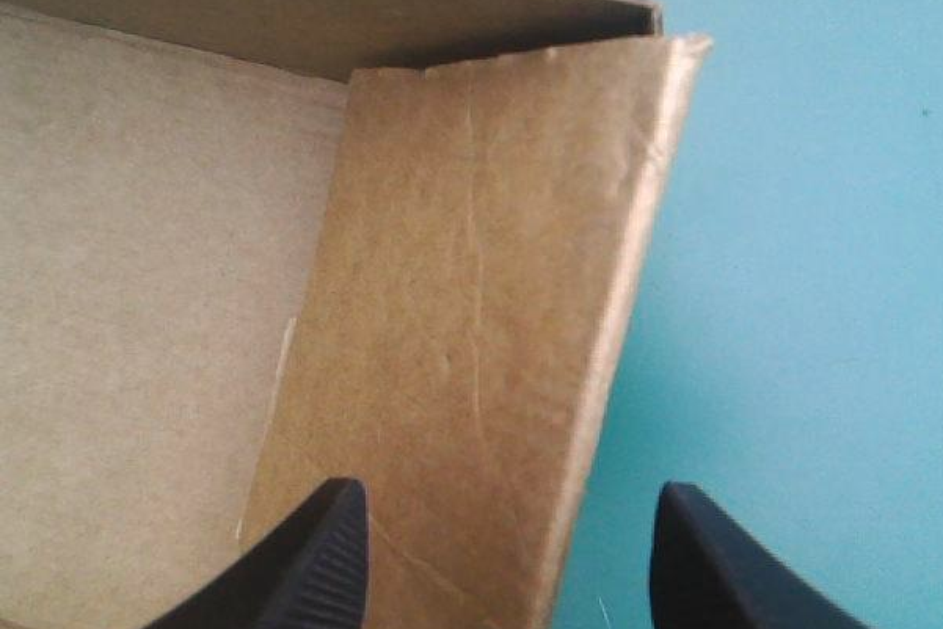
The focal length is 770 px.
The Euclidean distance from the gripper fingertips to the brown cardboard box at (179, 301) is 0.14 metres.
